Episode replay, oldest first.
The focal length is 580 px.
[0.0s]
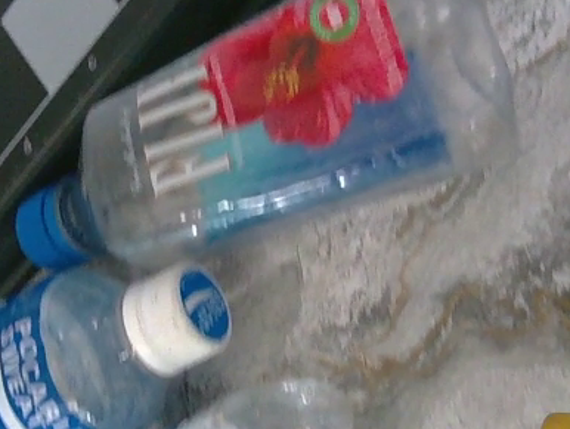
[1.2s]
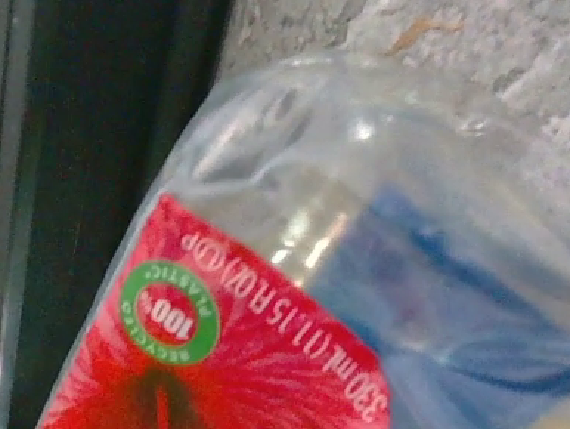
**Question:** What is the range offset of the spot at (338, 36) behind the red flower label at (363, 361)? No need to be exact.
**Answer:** around 26 millimetres

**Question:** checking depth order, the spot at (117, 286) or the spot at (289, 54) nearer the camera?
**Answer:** the spot at (117, 286)

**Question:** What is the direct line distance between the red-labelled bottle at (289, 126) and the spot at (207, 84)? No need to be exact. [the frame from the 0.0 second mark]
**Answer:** around 27 millimetres

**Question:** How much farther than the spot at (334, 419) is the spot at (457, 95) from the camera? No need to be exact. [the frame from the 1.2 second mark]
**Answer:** around 20 millimetres

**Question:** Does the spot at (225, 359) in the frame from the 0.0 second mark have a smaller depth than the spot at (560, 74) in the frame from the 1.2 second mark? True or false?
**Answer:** false

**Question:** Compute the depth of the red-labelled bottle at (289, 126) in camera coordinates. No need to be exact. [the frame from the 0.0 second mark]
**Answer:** around 150 millimetres

